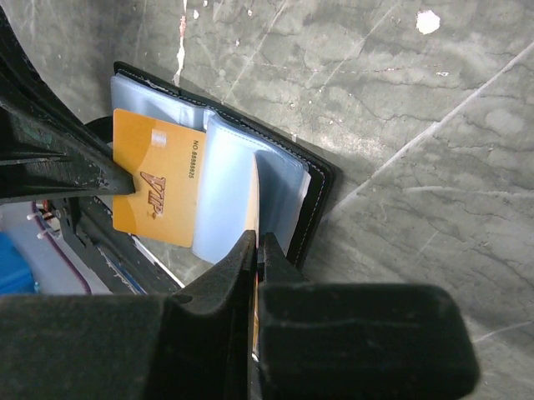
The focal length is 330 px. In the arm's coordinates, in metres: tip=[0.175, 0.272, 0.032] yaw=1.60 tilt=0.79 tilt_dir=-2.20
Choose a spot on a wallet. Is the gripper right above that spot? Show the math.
Wallet: pixel (295, 179)
Where the gripper would land: (286, 222)
Offset right in the picture ~ 0.005 m
Offset up in the picture ~ 0.023 m
Picture right, in the arm's axes = (cos(yaw), sin(yaw)) = (cos(1.60), sin(1.60)) = (-0.029, 1.000)
Picture up, in the arm's axes = (-sin(yaw), cos(yaw)) = (-1.000, -0.029)
Move = offset right * picture right + offset up * picture up = 0.005 * (-0.029, 1.000) + 0.023 * (-1.000, -0.029) = (-0.023, 0.004) m
Goal = tip + move = (0.175, 0.272) + (-0.023, 0.004) = (0.152, 0.276) m
Distance to move = sqrt((-0.023)**2 + 0.004**2) = 0.023 m
Lined up (within 0.02 m)? 0.023 >= 0.02, so no
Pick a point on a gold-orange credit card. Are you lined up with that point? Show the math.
Gold-orange credit card: pixel (162, 153)
Where the gripper would land: (286, 222)
Offset right in the picture ~ -0.080 m
Offset up in the picture ~ 0.021 m
Picture right, in the arm's axes = (cos(yaw), sin(yaw)) = (cos(1.60), sin(1.60)) = (-0.029, 1.000)
Picture up, in the arm's axes = (-sin(yaw), cos(yaw)) = (-1.000, -0.029)
Move = offset right * picture right + offset up * picture up = -0.080 * (-0.029, 1.000) + 0.021 * (-1.000, -0.029) = (-0.019, -0.081) m
Goal = tip + move = (0.175, 0.272) + (-0.019, -0.081) = (0.156, 0.191) m
Distance to move = sqrt((-0.019)**2 + (-0.081)**2) = 0.083 m
Lined up (within 0.02 m)? 0.083 >= 0.02, so no
